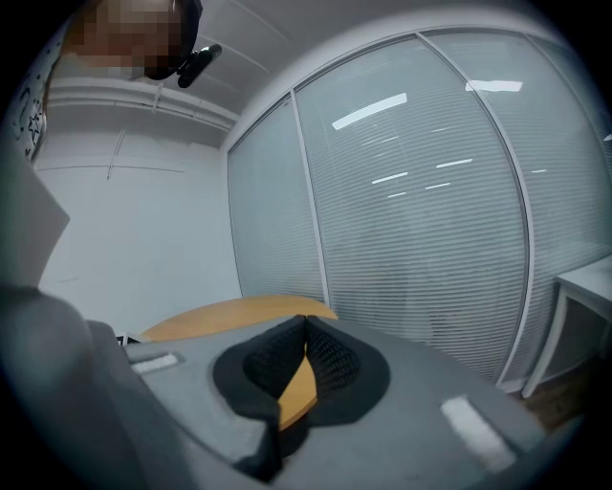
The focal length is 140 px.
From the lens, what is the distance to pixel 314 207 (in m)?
0.886

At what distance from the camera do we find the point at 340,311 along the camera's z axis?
2.722 feet

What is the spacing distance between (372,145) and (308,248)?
0.721 meters

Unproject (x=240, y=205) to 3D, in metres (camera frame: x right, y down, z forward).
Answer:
(-0.708, -0.402, 1.418)

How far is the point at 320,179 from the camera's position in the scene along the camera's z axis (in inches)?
33.76

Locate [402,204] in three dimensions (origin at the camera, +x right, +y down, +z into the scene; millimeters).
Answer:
(457, -189, 616)

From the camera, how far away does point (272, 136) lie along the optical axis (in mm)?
1101

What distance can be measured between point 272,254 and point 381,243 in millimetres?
822

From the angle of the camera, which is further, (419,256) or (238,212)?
(238,212)

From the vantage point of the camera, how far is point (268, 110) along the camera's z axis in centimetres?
111.2

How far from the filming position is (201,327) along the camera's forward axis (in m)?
0.548

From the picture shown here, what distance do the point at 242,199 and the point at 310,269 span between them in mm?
1038

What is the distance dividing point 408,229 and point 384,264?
0.211 metres

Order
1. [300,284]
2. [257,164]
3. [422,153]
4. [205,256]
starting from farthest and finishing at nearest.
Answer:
[205,256], [257,164], [300,284], [422,153]

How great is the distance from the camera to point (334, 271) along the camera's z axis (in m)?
0.843

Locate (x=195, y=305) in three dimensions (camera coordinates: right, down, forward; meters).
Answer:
(-1.178, 0.656, 1.226)

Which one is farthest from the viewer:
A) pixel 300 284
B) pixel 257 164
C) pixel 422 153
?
pixel 257 164

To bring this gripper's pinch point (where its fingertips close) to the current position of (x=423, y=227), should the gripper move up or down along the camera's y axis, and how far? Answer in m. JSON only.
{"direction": "up", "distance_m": 0.128}

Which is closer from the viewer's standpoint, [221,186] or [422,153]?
[422,153]

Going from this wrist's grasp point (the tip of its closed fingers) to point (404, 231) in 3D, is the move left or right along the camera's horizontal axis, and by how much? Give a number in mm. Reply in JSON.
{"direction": "right", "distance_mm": 475}

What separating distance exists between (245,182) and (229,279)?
110.4cm

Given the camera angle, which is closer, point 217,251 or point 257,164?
point 257,164

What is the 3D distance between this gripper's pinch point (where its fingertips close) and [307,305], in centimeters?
68.9

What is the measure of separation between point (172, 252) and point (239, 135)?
149.5cm

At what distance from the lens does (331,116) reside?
77.5 cm

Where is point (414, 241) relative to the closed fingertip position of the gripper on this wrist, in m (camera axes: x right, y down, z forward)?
(0.513, -0.061, 0.488)

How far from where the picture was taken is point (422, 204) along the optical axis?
562mm
